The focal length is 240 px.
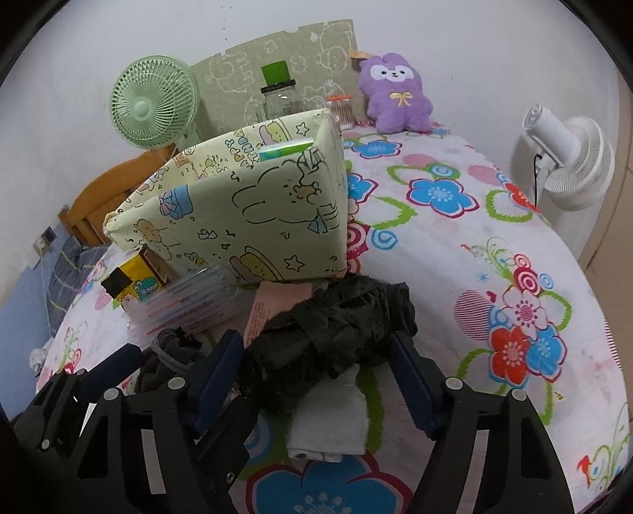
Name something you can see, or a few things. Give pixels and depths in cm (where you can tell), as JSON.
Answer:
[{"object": "purple plush", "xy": [396, 95], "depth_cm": 35.8}, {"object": "white folded cloth", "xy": [328, 423], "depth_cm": 9.9}, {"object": "crumpled black bag", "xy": [336, 332], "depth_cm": 10.0}, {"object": "yellow cartoon-print fabric box", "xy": [253, 222], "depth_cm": 14.4}, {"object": "white fan", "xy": [569, 158]}]

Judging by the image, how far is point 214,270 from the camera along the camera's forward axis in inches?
6.74

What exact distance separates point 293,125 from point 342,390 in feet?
0.80

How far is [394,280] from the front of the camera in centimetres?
16.9

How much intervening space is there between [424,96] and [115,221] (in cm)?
54.0

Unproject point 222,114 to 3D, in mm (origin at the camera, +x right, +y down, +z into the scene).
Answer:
(-246, -419, 522)

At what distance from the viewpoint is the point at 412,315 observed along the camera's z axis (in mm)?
122

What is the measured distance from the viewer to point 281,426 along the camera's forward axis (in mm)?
116

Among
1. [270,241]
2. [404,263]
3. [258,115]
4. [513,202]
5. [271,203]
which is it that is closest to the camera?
[271,203]

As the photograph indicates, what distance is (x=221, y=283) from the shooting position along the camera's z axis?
166mm

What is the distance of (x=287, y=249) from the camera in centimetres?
15.9

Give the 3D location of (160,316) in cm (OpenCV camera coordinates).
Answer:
(-11.4, 3.3, 15.2)

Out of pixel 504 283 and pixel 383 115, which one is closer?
pixel 504 283

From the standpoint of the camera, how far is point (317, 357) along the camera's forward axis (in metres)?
0.10

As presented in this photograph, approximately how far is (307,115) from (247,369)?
0.778 feet

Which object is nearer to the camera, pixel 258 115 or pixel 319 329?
pixel 319 329

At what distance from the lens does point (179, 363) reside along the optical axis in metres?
0.12

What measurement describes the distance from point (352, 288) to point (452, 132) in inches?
18.23
